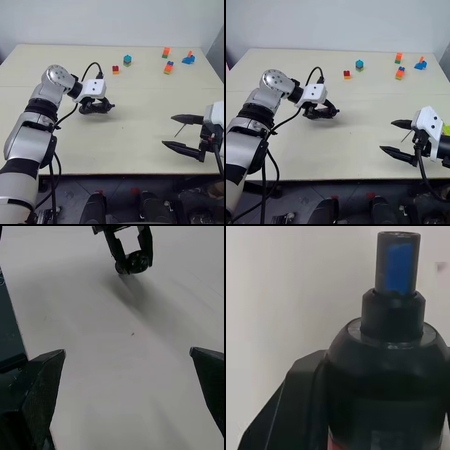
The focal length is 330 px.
Q1. In this picture, how far from the camera is the electric screwdriver at column 384, row 404? [centimeters]
A1. About 7.6 centimetres.

Q2. In this picture, how far from the camera is the surface at column 331, row 373? [centimeters]
A2. About 8.4 centimetres.

Q3. In this picture, how far from the camera is the surface at column 407, row 354? [centimeters]
A3. About 7.7 centimetres.

Q4. In this picture, how far from the camera is the surface at column 352, row 368? [centimeters]
A4. About 7.9 centimetres.

Q5. In this picture, how far from the camera is the surface at column 365, row 364? [centimeters]
A5. About 7.8 centimetres.

Q6. In this picture, how far from the camera is the surface at column 401, row 351? [centimeters]
A6. About 7.7 centimetres.

Q7. Tell me the distance between the camera and the surface at column 289, row 406. [centimeters]
A7. About 7.0 centimetres.

